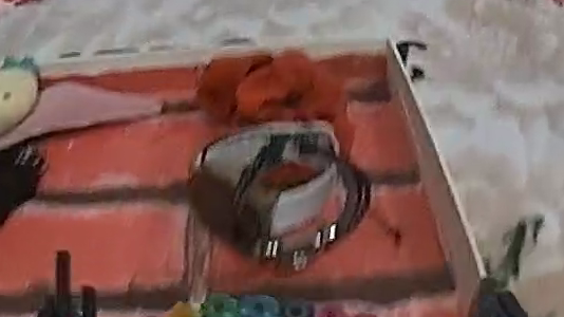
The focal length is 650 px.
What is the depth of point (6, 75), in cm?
38.2
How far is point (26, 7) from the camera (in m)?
0.582
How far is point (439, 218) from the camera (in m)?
0.313
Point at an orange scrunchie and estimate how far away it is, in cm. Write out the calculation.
Position in the image: (260, 88)
Opposite edges: (202, 72), (345, 108)
Size in pixels = √((345 − 202)² + (108 − 72)²) = 147 px
True size ≈ 8.4 cm
Distance from the camera = focal length × true size ÷ size in pixels = 650 × 8.4 ÷ 147 = 37.1 cm
